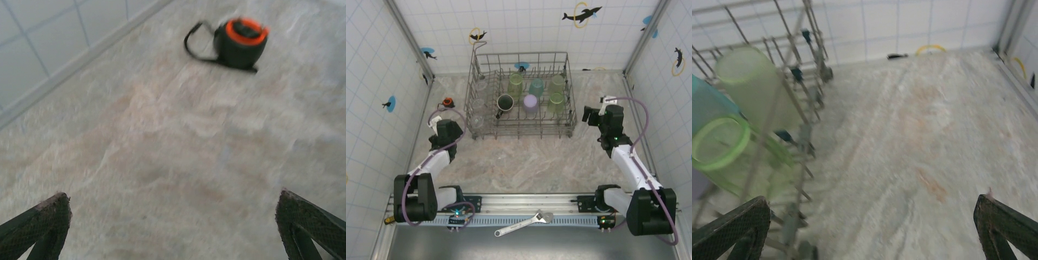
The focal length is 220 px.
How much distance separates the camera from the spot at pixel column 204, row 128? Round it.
Its depth is about 22 centimetres.
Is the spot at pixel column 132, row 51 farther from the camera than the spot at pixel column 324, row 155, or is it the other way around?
The spot at pixel column 132, row 51 is further.
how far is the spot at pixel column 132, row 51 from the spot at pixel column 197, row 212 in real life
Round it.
~19 centimetres
